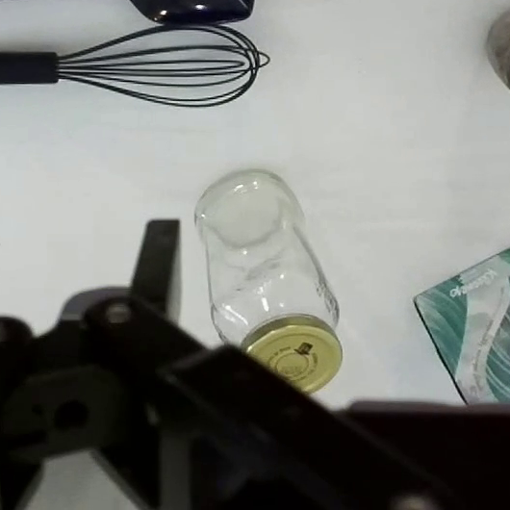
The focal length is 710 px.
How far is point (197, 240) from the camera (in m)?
0.605
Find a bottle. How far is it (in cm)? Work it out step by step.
Pixel: (261, 270)
Edge pixels: (211, 306), (320, 264)
Apparent size = √((320 - 211)² + (306 - 264)²) = 117 px
True size ≈ 7.9 cm
Depth = focal length · true size / apparent size = 710 · 7.9 / 117 = 47.9 cm
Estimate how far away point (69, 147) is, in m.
0.539
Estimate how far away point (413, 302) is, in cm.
68.9
